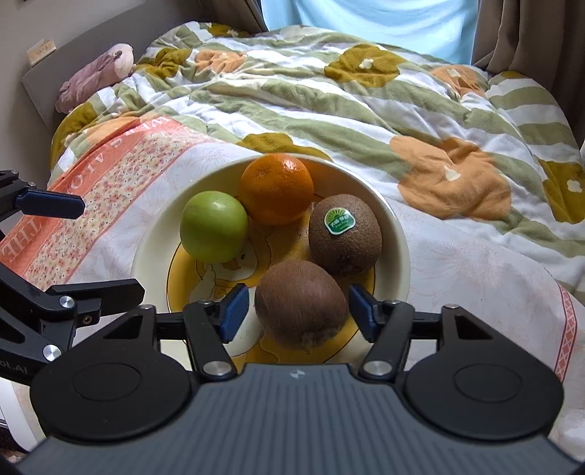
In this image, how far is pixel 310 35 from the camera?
924 mm

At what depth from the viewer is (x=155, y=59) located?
955mm

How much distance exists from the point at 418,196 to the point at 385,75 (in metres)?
0.41

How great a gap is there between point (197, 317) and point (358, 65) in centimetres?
86.4

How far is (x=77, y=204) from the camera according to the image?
0.15m

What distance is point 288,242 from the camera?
0.707 ft

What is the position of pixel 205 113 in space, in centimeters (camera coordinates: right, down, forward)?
(-27.6, -34.6, 75.6)

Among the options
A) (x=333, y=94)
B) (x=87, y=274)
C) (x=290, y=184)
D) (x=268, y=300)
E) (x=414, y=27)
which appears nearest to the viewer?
(x=268, y=300)

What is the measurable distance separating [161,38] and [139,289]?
143.5 cm

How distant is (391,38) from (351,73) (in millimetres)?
621

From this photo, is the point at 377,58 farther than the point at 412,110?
Yes

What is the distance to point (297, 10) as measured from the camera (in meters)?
1.16

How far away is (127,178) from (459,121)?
2.249 ft

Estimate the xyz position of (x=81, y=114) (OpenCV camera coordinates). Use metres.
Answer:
(-0.822, -0.430, 0.737)

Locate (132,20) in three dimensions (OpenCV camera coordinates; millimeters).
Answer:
(-821, -1036, 884)

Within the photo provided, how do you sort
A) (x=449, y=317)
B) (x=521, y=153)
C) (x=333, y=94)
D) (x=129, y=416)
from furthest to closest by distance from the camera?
(x=333, y=94)
(x=521, y=153)
(x=449, y=317)
(x=129, y=416)

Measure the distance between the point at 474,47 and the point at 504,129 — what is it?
60.1 centimetres

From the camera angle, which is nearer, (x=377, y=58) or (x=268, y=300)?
(x=268, y=300)

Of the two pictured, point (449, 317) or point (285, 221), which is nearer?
point (449, 317)

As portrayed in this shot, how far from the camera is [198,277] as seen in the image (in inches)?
8.06

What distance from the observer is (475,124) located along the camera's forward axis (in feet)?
1.71

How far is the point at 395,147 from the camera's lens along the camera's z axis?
20.21 inches

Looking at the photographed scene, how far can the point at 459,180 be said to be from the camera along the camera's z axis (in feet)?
1.49
